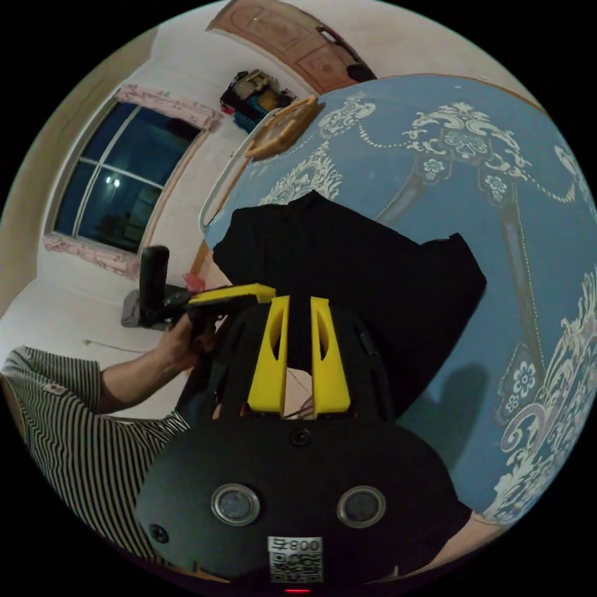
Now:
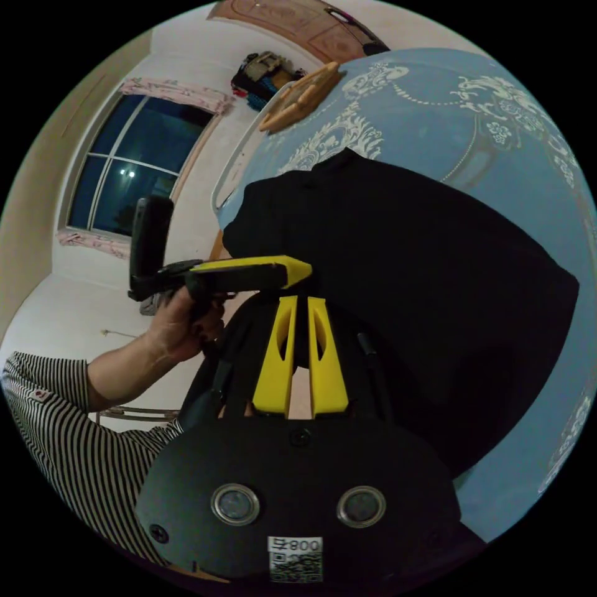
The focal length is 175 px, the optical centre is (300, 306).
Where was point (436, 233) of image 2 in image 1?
[366, 259]
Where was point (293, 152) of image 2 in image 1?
[274, 184]
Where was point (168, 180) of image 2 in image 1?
[152, 191]
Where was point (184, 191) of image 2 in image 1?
[168, 205]
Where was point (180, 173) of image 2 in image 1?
[165, 186]
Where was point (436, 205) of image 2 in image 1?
[369, 239]
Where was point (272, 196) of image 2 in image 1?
[256, 225]
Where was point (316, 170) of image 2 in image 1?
[291, 206]
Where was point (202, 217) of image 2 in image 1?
[185, 231]
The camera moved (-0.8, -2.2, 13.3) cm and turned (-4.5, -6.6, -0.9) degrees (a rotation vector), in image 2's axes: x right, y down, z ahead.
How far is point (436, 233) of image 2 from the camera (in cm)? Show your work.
Match in image 1: (366, 259)
Lens distortion: too large to triangulate
Estimated depth ≈ 18.4 cm
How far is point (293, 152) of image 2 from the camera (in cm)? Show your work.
Match in image 1: (274, 184)
Lens distortion: too large to triangulate
Estimated depth ≈ 56.2 cm
